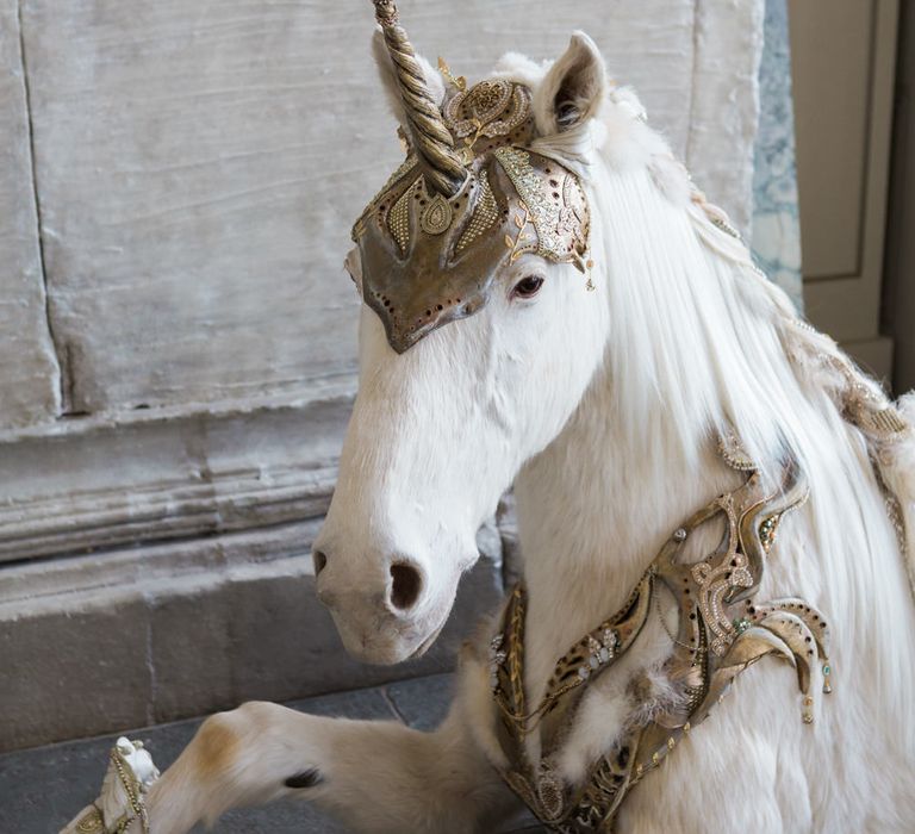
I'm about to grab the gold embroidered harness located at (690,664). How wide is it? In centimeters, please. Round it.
46 cm.
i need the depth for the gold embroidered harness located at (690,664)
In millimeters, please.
2297 mm.
